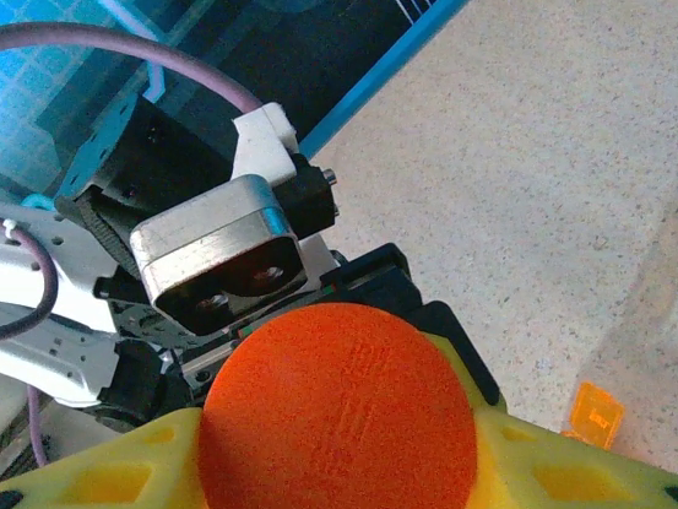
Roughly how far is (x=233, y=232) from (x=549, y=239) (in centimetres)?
35.7

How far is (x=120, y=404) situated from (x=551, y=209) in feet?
1.48

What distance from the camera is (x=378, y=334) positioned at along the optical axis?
8.5 cm

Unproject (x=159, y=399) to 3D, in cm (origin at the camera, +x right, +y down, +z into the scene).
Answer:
(-19.5, 15.7, 51.6)

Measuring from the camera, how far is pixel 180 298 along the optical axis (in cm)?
12.8

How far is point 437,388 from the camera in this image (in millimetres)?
81

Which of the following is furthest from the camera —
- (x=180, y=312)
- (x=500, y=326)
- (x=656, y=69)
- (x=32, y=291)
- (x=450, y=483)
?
(x=656, y=69)

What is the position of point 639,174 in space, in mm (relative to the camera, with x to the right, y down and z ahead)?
(246, -65, 394)

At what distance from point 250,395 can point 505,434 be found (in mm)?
43

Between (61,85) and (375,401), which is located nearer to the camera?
(375,401)

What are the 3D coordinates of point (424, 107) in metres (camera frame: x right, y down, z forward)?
(0.109, -0.186, 0.611)

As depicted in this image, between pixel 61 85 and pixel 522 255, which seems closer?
pixel 522 255

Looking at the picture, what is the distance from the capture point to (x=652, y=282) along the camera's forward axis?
347 mm

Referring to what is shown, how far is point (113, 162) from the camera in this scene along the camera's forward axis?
7.60 inches

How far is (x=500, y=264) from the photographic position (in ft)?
1.42

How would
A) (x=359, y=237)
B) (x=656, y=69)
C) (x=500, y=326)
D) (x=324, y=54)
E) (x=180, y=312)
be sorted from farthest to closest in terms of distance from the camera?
1. (x=324, y=54)
2. (x=359, y=237)
3. (x=656, y=69)
4. (x=500, y=326)
5. (x=180, y=312)

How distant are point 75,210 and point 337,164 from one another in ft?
1.58

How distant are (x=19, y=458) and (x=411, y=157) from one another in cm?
80.2

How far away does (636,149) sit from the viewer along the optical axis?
1.331 feet

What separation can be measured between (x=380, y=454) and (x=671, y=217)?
0.38 m

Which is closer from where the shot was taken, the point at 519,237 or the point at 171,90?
the point at 519,237

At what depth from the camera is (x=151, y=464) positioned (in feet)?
0.23

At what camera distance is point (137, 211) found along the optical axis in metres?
0.21
